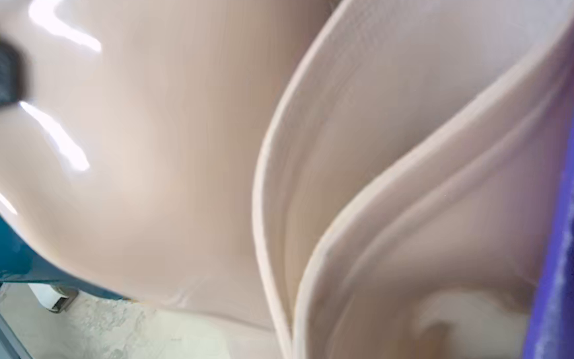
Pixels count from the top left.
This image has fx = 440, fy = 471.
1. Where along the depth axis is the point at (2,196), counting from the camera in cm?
14.2 cm
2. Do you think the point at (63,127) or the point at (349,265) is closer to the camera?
the point at (349,265)
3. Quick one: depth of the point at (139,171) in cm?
14.4 cm
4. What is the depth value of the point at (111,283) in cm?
16.1 cm
